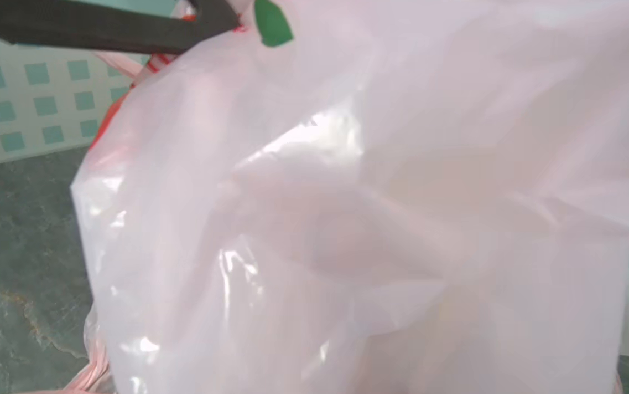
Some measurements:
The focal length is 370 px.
depth of pixel (x=292, y=126) ... 8.9 cm.
pixel (x=166, y=48) observed depth ... 13.2 cm.
sensor-to-pixel (x=292, y=182) distance ... 8.5 cm.
depth to pixel (x=55, y=337) ... 35.3 cm.
Distance (pixel (x=166, y=48), pixel (x=15, y=233)) ... 45.8 cm.
